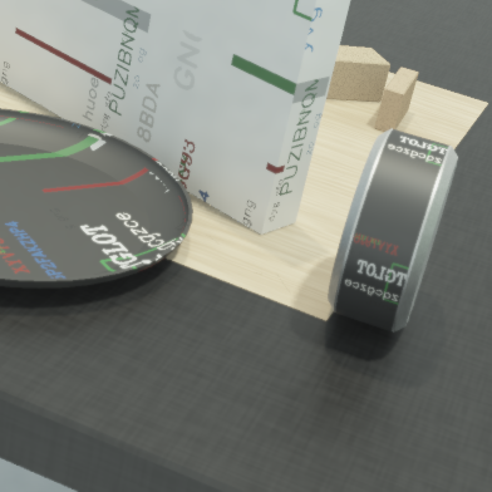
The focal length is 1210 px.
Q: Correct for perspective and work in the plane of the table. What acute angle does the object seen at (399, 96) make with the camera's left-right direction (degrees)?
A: 72 deg
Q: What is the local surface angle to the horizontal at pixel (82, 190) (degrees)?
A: 0 deg
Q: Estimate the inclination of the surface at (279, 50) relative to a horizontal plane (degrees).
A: 90 deg
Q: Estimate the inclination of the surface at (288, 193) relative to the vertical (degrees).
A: 0 deg
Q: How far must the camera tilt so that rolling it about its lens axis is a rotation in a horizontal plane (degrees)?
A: 63 deg
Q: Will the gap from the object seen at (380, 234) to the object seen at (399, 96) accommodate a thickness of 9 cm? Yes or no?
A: Yes
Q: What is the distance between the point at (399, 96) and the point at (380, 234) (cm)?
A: 27 cm
